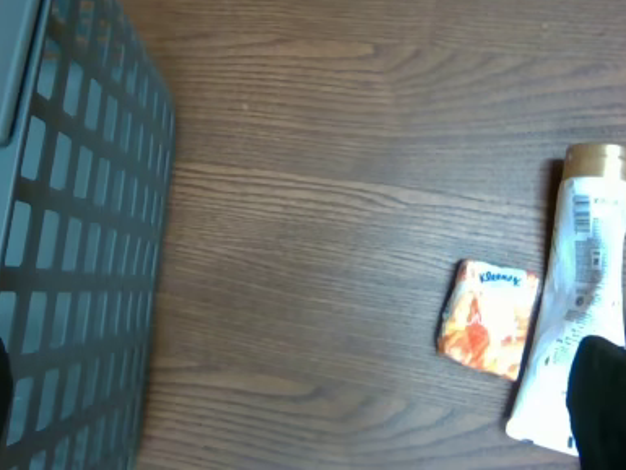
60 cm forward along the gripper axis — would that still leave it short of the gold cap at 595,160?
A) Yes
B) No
B
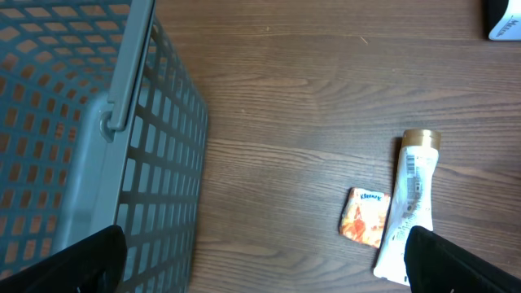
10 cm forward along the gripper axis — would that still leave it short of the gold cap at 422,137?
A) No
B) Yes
B
